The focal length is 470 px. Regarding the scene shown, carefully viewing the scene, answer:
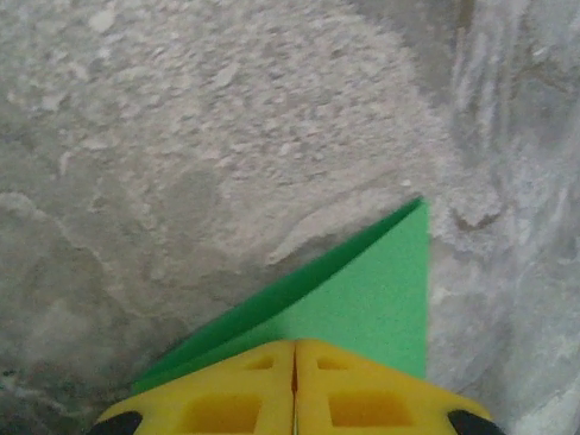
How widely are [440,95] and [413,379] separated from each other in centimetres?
8.7

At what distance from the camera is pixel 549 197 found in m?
0.22

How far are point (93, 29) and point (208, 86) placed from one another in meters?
0.02

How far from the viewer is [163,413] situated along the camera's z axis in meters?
0.07

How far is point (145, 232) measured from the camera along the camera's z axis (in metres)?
0.08

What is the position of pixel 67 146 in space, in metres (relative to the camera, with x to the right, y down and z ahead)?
(-0.032, -0.010, 0.066)

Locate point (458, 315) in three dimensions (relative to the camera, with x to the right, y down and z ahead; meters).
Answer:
(0.062, 0.036, 0.176)

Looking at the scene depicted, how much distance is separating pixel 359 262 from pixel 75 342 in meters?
0.07

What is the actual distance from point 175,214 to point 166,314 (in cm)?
1.8

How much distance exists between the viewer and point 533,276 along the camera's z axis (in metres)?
0.23

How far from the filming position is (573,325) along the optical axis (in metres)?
0.32

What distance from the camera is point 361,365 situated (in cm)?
7.9

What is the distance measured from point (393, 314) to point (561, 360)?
0.24m

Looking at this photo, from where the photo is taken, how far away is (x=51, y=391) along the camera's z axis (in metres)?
0.07

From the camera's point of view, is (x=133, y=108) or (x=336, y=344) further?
(x=336, y=344)

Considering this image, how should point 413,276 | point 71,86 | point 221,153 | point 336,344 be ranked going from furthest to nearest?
point 413,276 → point 336,344 → point 221,153 → point 71,86

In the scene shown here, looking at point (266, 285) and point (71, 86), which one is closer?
point (71, 86)

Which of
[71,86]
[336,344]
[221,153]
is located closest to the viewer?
[71,86]

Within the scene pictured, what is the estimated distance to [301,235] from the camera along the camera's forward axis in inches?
4.12

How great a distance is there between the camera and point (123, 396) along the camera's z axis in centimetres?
8.2

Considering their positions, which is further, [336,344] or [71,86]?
[336,344]

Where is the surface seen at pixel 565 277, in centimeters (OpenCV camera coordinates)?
(15.9, 3.5, 27.2)

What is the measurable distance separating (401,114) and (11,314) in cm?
9.7
